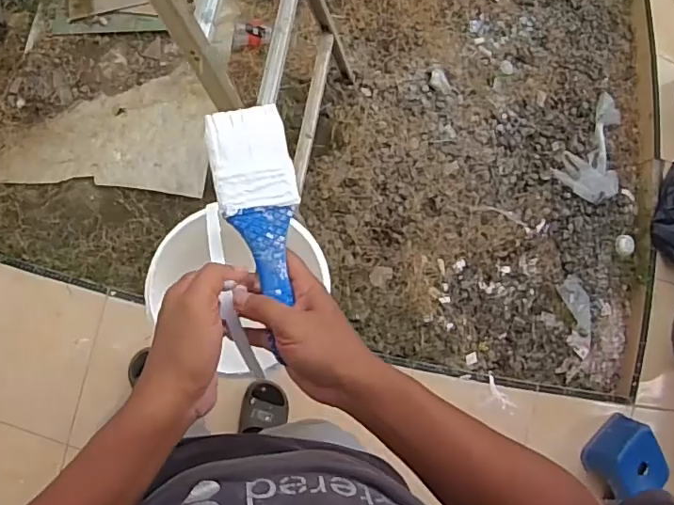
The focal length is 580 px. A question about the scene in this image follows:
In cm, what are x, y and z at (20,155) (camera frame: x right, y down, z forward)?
(-87.3, -26.4, 142.8)

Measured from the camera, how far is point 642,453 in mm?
1475

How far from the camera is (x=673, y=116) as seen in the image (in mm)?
1861

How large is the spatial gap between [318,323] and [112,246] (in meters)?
1.153

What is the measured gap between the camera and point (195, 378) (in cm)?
35.5

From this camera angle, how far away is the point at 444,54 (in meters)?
1.751

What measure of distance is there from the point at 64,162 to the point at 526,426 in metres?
1.495

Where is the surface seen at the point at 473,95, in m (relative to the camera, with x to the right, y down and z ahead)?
(0.443, -0.473, 1.742)

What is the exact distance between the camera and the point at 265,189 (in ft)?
1.506

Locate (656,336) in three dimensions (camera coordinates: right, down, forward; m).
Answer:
(1.062, 0.291, 1.677)

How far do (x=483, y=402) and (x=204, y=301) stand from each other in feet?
4.387

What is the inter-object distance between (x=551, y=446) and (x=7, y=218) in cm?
168.5

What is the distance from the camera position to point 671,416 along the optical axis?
166.2 cm

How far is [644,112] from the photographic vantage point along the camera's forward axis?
1.879m

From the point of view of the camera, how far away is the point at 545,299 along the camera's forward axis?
5.575 ft

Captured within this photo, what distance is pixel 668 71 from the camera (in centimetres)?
185.9
